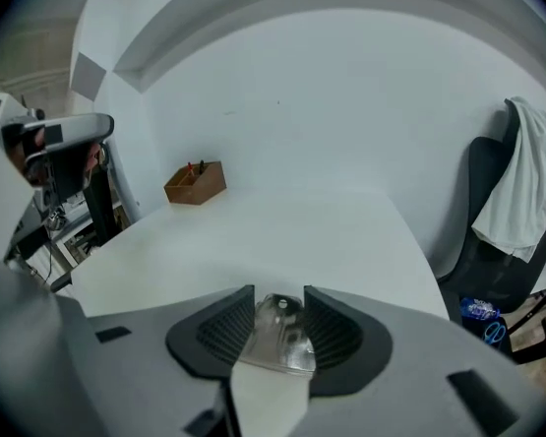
<question>Which one is deeper in the image, the spot at (x=362, y=103) or the spot at (x=173, y=191)? Answer in JSON.</question>
<answer>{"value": "spot at (x=173, y=191)"}</answer>
<question>Would you say the spot at (x=171, y=182) or the spot at (x=307, y=101) is farther from the camera? Answer in JSON.</question>
<answer>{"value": "spot at (x=171, y=182)"}</answer>
<question>Depth of the spot at (x=279, y=80) from the viewer (m)? Answer in JSON.</question>
<answer>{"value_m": 0.33}</answer>
<question>distance from camera to the spot at (x=360, y=127) (m)? Answer in JSON.</question>
<answer>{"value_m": 0.33}</answer>
<question>Can you tell if the spot at (x=373, y=176) is more than 0.22 m away from the camera? Answer in JSON.</question>
<answer>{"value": true}</answer>
